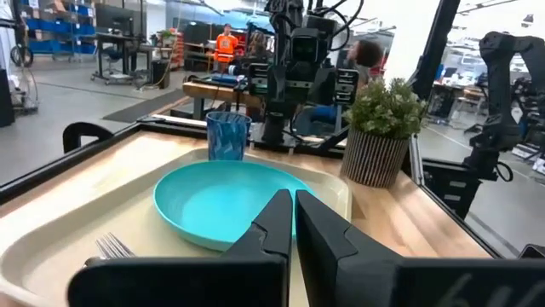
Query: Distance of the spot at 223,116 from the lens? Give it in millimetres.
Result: Approximately 584 millimetres.
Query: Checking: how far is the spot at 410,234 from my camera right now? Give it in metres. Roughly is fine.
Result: Roughly 0.47 metres from the viewpoint.
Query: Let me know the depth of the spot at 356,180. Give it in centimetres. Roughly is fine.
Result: The spot at 356,180 sits about 65 centimetres away.
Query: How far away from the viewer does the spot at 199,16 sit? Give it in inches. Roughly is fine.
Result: I'd say 191 inches.
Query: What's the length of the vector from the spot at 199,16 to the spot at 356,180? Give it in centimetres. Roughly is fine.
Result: Around 512 centimetres.
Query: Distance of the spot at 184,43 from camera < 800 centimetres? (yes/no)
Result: yes
